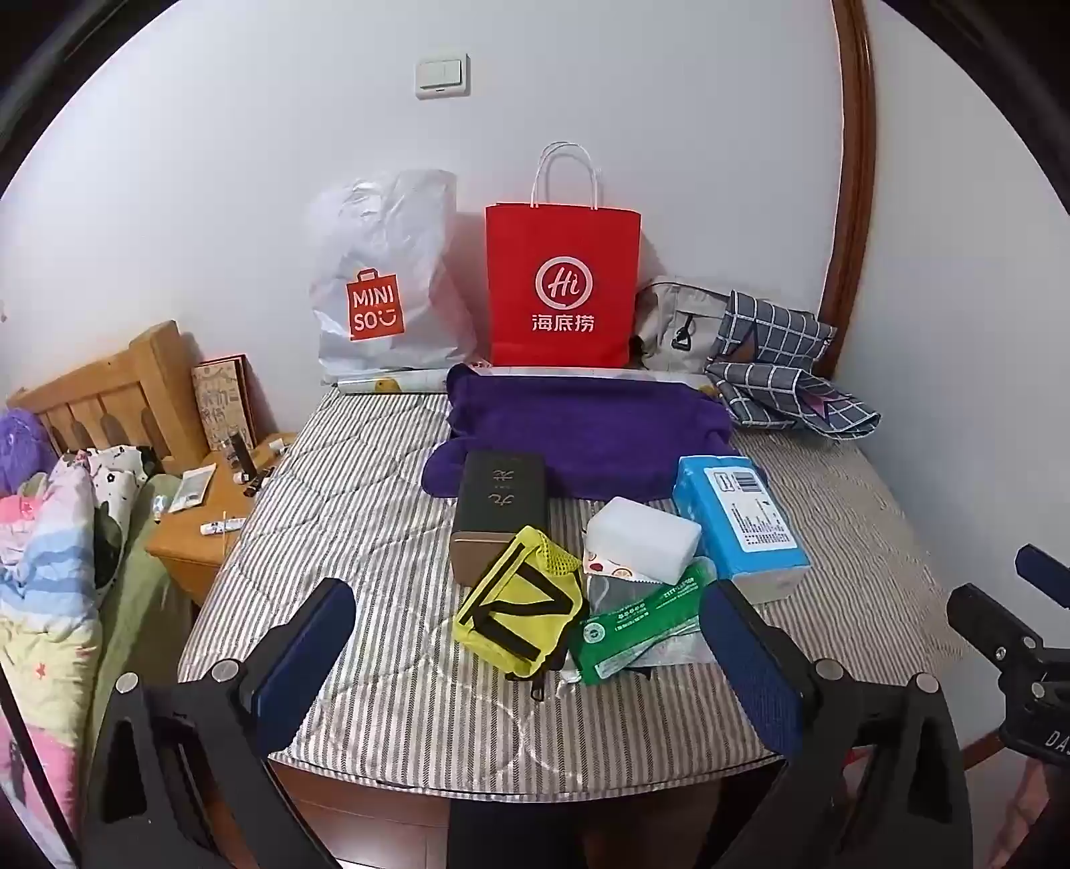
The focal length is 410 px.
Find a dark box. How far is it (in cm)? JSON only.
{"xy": [502, 509], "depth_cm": 34.3}
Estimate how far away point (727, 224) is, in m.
0.607
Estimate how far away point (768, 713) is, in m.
0.064
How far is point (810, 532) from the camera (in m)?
0.406
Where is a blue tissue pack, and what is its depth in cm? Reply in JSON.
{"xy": [739, 522], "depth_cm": 33.6}
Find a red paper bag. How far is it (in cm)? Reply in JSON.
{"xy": [562, 288], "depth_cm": 57.8}
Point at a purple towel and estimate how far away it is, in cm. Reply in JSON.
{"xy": [589, 428], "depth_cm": 53.7}
